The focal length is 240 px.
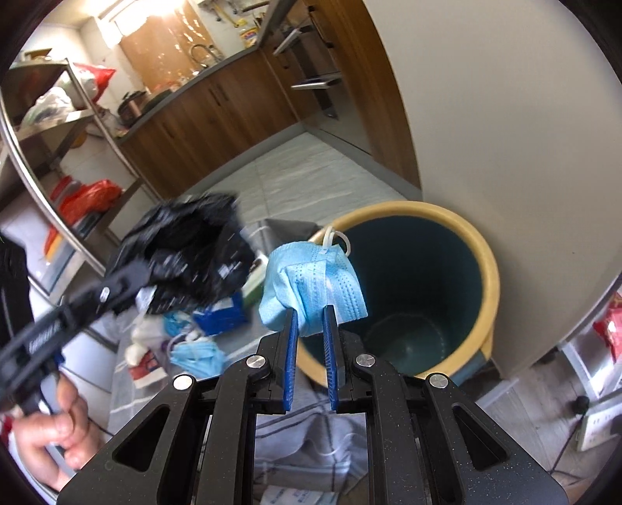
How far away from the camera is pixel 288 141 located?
63.74 inches

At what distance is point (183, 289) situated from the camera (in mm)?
151

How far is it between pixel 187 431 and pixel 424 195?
40.5 centimetres

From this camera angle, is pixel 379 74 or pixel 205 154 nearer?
pixel 379 74

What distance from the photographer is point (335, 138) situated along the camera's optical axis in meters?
1.052

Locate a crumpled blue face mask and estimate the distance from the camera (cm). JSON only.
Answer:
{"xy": [311, 280], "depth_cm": 12.1}

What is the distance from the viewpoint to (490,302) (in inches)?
6.94

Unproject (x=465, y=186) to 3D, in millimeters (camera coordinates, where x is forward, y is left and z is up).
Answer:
(235, -184, 84)

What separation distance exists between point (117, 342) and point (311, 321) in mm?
995

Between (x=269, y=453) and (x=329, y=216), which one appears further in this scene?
(x=329, y=216)

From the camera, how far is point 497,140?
0.147m

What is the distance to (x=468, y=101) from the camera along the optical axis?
15.1cm

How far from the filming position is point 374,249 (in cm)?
36.5

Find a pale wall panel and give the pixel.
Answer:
(525, 117)

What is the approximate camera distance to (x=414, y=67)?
183mm

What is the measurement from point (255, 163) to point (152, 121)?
870 mm

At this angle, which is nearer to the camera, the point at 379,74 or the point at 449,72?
the point at 449,72

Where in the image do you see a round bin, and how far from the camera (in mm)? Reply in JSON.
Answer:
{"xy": [492, 272], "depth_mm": 193}

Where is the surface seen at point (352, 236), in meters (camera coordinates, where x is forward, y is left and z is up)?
(0.350, -0.059, 0.030)

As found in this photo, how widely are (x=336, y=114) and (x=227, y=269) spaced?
880 millimetres
